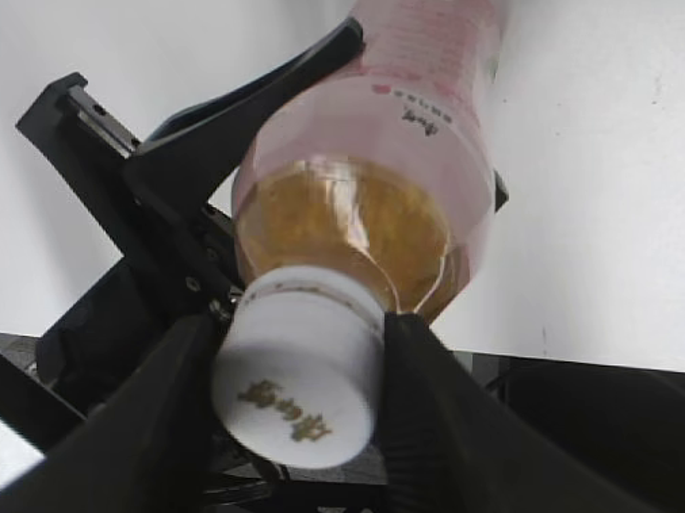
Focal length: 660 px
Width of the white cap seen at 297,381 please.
0.026 m.
